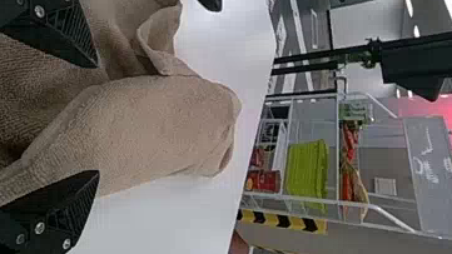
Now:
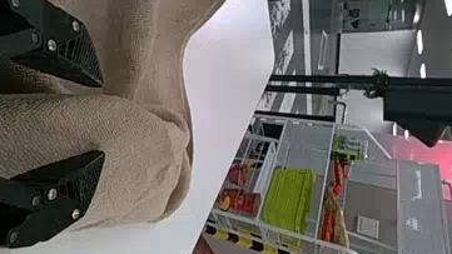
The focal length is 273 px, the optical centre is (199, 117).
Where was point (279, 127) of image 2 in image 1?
[286, 108]
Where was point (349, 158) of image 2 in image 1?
[357, 123]
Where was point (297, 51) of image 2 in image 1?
[290, 34]
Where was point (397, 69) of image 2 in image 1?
[390, 34]
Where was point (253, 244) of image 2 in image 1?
[279, 221]
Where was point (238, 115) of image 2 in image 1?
[255, 91]
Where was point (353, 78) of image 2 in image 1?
[348, 49]
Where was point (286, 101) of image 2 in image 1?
[287, 83]
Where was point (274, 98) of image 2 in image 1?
[276, 81]
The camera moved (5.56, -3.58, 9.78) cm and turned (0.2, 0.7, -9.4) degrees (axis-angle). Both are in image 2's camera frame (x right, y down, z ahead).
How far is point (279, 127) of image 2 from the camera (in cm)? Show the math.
Match in image 1: (286, 108)
Lens distortion: small
With the camera's turn undone = (286, 108) rotated by (-0.2, -0.7, 9.4) degrees = (283, 123)
Shift in x = 283 - 279 = 4 px, too small to triangulate
Estimated depth: about 266.6 cm
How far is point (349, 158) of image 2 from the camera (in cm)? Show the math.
Match in image 1: (357, 123)
Lens distortion: small
With the camera's turn undone = (357, 123) rotated by (-0.2, -0.7, 9.4) degrees = (349, 149)
Shift in y = 149 - 158 = -9 px, too small to triangulate
Estimated depth: about 154.6 cm
